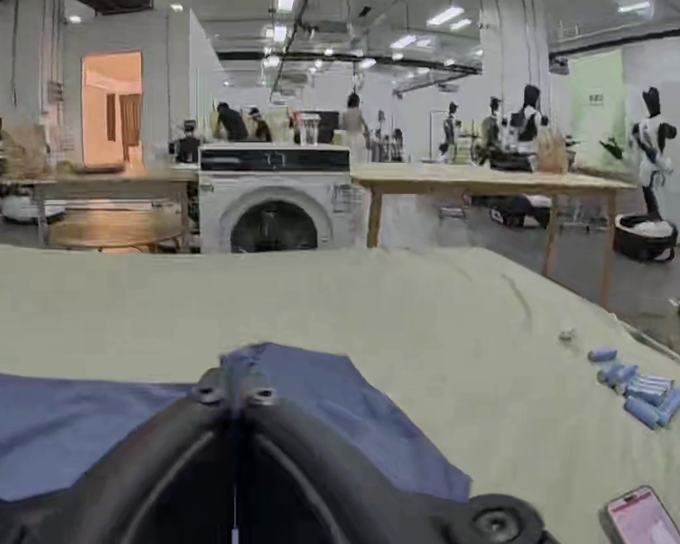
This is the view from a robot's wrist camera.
**Question:** I need to know: is pixel (x=294, y=191) nearer the camera than pixel (x=552, y=213) is?
**Answer:** yes

**Question:** I need to know: is pixel (x=22, y=157) nearer the camera than pixel (x=488, y=133) is?
**Answer:** yes

**Question:** I need to know: is pixel (x=466, y=205) nearer the camera than pixel (x=211, y=186) is?
**Answer:** no

**Question:** What depth does the camera see pixel (x=78, y=359) at? Roughly is fine.
**Answer:** around 0.4 m

**Question:** What's the 3D distance pixel (x=466, y=205) to pixel (x=552, y=213)? Roughly is fine.
**Answer:** around 2.6 m

**Question:** How distant is pixel (x=211, y=186) from pixel (x=22, y=157)? Roughly is fine.
**Answer:** around 0.9 m

